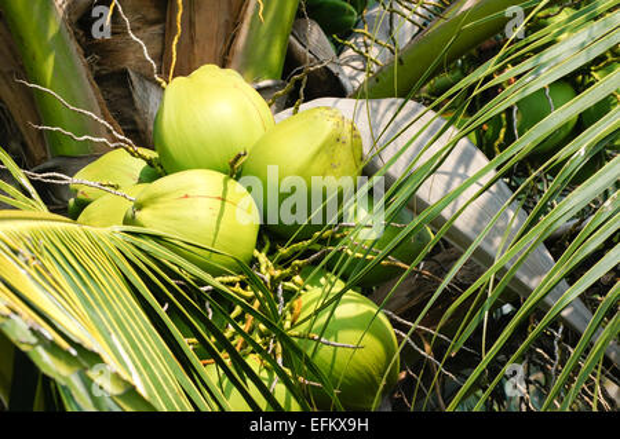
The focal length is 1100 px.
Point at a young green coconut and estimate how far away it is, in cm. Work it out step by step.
Location: (345, 344)
Endpoints: (314, 275), (374, 406)
Span in pixels = sqrt((374 - 314)**2 + (406 - 275)**2) = 144 px
Actual span ~ 22.7 cm
Depth = focal length * actual span / span in pixels = 1100 * 22.7 / 144 = 173.4 cm
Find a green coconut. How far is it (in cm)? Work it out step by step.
Location: (200, 216)
Endpoints: (141, 191), (255, 238)
Span in pixels = sqrt((255 - 141)**2 + (238 - 191)**2) = 123 px
Actual span ~ 19.0 cm
Depth = focal length * actual span / span in pixels = 1100 * 19.0 / 123 = 169.9 cm
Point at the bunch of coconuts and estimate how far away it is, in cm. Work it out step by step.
Location: (237, 216)
Endpoints: (160, 106), (394, 381)
Span in pixels = sqrt((394 - 160)**2 + (381 - 106)**2) = 361 px
Actual span ~ 58.4 cm
Depth = focal length * actual span / span in pixels = 1100 * 58.4 / 361 = 178.0 cm
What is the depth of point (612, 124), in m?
1.264
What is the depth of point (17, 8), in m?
2.050
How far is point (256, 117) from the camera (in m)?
1.868
